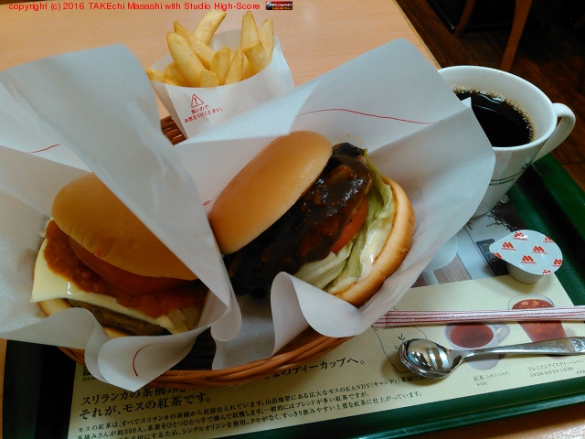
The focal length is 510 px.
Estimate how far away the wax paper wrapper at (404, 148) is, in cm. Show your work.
Opposite edges: (410, 44), (214, 366)
True span ≈ 22.4 cm
Span in the image = sqrt((410 - 214)^2 + (366 - 44)^2) = 377 px
Distance from the camera = focal length * true span / span in the image = 510 * 22.4 / 377 = 30.3 cm
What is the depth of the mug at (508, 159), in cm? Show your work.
Opposite edges: (475, 65), (475, 217)
True span ≈ 10.7 cm
Span in the image = 217 - 65 = 152 px
Distance from the camera = focal length * true span / span in the image = 510 * 10.7 / 152 = 35.9 cm
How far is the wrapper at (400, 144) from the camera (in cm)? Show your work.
Opposite edges: (406, 41), (214, 366)
True span ≈ 22.4 cm
Span in the image = sqrt((406 - 214)^2 + (366 - 41)^2) = 377 px
Distance from the camera = focal length * true span / span in the image = 510 * 22.4 / 377 = 30.3 cm
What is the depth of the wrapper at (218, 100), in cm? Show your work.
Opposite edges: (160, 101), (280, 45)
True span ≈ 9.5 cm
Span in the image = sqrt((280 - 160)^2 + (101 - 45)^2) = 132 px
Distance from the camera = focal length * true span / span in the image = 510 * 9.5 / 132 = 36.7 cm
